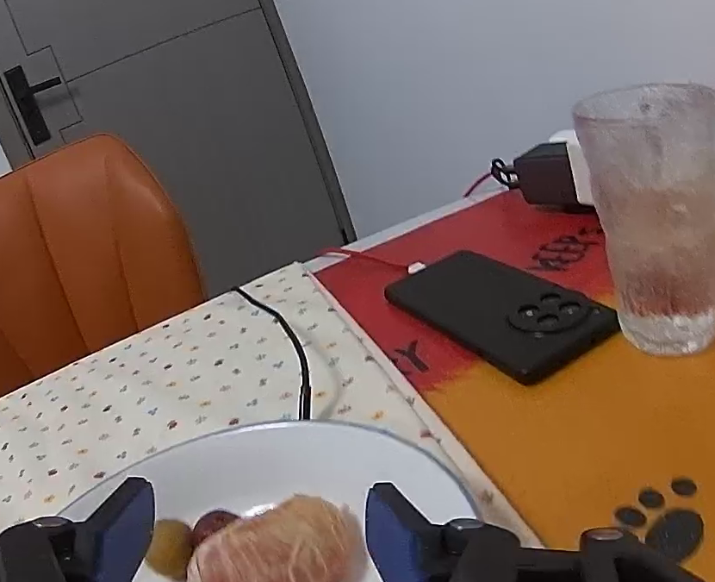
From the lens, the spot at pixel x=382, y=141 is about 1.6 meters away.
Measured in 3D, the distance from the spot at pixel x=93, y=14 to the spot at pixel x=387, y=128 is 0.9 meters.
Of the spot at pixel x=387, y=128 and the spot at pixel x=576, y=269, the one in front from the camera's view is the spot at pixel x=576, y=269.
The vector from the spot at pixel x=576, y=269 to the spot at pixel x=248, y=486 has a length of 0.3 meters.
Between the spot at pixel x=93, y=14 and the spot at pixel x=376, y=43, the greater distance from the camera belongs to the spot at pixel x=93, y=14.
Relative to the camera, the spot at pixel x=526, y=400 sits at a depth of 0.3 meters.
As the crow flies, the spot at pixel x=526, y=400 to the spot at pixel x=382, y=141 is 1.3 meters.
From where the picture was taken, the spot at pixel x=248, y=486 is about 0.3 meters away.
